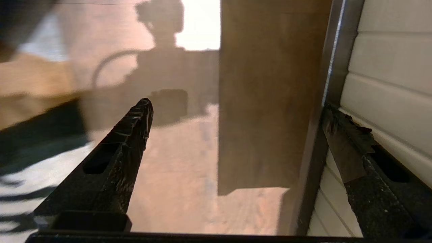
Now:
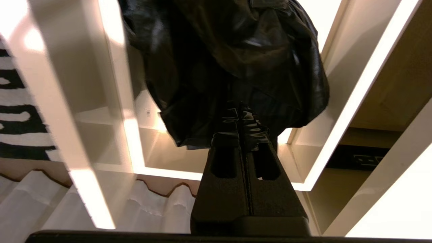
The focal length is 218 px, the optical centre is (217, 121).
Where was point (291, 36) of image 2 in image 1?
out of view
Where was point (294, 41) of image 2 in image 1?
out of view
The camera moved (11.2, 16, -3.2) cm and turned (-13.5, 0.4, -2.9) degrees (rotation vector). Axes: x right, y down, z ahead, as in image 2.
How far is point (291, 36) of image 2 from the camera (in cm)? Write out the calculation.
In image 1: out of view, so can't triangulate
Depth ≈ 15.4 cm
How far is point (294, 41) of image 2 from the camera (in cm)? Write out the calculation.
In image 1: out of view, so can't triangulate
Depth ≈ 15.6 cm
